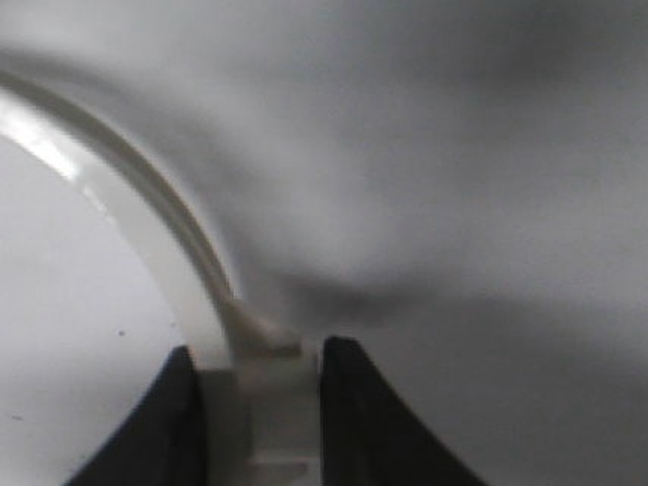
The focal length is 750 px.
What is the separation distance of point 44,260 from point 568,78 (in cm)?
9.9

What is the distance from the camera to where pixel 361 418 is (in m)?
0.091

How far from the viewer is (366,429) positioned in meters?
0.089

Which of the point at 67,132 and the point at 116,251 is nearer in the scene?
the point at 67,132

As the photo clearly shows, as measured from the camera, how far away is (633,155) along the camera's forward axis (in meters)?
0.132

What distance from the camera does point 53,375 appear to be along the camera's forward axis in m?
0.143

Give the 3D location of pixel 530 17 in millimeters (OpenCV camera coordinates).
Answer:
(34, -38, 127)

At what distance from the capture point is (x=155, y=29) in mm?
128

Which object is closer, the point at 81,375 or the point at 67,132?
the point at 67,132

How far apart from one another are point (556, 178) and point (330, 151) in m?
0.039

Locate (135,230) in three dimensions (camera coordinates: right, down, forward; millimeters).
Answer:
(-25, -2, 100)

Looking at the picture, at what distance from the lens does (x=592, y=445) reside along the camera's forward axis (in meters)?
0.143

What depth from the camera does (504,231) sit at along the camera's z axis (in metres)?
0.135

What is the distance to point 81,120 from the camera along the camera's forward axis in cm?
10.5

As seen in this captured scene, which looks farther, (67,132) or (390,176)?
(390,176)

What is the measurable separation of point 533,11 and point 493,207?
1.32 inches

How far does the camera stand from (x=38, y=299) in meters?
0.139

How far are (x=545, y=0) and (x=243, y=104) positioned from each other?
0.053 meters

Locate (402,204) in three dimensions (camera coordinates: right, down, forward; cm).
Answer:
(1.4, -0.7, 13.4)

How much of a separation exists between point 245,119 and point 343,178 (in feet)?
0.067

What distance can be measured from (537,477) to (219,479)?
6.8 cm
